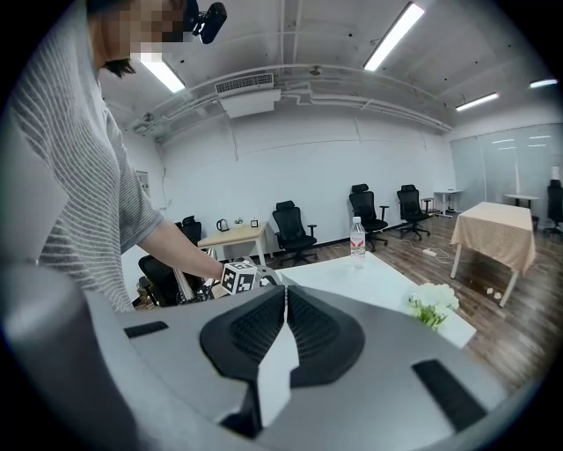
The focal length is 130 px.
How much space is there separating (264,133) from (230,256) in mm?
2640

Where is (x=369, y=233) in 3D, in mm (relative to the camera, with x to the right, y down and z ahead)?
(1667, 242, 2366)

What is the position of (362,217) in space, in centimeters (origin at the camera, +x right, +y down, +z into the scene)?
(153.2, -8.8, 241.7)

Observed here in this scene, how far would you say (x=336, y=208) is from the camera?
2.64 metres

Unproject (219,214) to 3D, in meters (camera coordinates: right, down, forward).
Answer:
(-1.318, -0.143, 2.506)

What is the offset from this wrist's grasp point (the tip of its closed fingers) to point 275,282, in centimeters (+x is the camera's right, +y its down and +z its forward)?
(-2.4, 14.6, 30.8)

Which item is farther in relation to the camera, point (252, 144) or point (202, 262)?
point (252, 144)

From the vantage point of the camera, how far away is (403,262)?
157.0 cm

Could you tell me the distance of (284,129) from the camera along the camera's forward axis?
2.35 metres

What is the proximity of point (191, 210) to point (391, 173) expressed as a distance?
455.2 centimetres

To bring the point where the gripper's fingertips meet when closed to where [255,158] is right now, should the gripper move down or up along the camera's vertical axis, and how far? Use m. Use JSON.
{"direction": "up", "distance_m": 1.284}

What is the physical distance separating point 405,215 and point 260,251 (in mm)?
3085

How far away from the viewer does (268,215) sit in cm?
257.7

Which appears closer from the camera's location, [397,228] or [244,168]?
[244,168]

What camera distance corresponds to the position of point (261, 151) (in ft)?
7.86

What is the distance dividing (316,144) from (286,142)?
0.60 meters

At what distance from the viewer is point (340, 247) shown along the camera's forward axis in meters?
2.52

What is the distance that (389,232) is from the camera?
9.025 ft

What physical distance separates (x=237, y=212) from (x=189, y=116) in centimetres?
240.0

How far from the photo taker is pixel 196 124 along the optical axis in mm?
2139

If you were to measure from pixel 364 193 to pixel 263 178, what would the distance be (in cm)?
204.4

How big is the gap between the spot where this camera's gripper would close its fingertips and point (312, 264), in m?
0.61

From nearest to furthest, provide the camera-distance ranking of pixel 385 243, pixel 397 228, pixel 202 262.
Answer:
pixel 202 262 → pixel 385 243 → pixel 397 228

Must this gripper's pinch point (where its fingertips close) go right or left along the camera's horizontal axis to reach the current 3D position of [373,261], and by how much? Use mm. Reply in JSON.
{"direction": "right", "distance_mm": 441}

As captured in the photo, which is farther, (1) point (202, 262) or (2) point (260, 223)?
(2) point (260, 223)

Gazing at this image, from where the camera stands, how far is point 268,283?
0.41 m

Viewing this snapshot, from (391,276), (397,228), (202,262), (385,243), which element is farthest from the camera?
(397,228)
